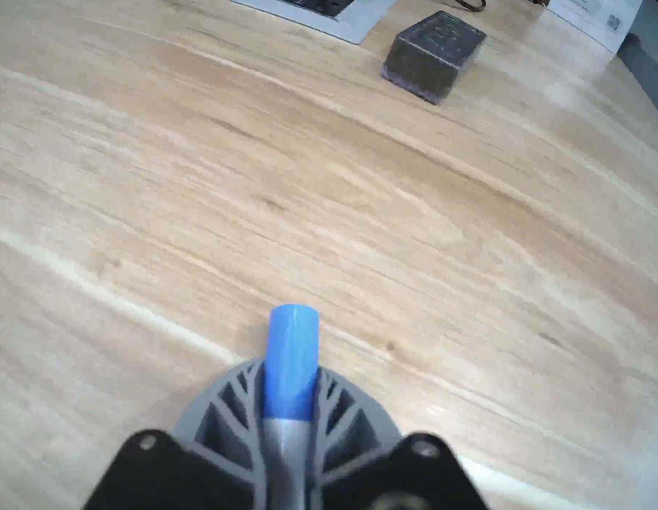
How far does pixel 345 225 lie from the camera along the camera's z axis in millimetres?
164

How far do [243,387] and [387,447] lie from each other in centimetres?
4.2

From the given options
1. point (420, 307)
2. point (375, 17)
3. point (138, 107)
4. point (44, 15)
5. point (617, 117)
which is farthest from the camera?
point (617, 117)

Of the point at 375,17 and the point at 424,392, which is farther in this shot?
the point at 375,17

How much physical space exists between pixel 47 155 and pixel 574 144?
1.252 ft

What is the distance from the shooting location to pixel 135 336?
0.356ft

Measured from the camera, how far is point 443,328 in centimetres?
14.7

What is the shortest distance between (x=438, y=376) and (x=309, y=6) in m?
0.325

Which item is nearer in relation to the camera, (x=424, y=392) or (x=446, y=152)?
(x=424, y=392)

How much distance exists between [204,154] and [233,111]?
40 mm

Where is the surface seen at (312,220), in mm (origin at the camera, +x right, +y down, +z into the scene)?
(-7, -16, 160)

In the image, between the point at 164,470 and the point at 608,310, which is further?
the point at 608,310

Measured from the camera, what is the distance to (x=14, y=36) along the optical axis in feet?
0.614

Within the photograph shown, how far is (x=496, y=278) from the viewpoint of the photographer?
173 millimetres

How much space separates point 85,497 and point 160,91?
0.195 meters

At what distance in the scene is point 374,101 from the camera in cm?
23.4

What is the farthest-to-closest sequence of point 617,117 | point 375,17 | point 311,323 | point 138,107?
point 617,117 > point 375,17 > point 138,107 > point 311,323

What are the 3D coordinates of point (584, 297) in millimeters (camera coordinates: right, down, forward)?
(141, 22, 186)

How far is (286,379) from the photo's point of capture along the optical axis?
0.314 ft

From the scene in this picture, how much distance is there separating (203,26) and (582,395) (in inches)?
12.71

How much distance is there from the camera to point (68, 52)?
18.7cm

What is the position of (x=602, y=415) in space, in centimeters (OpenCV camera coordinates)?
(12.8, 7.2, 14.6)

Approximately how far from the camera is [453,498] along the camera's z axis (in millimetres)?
61
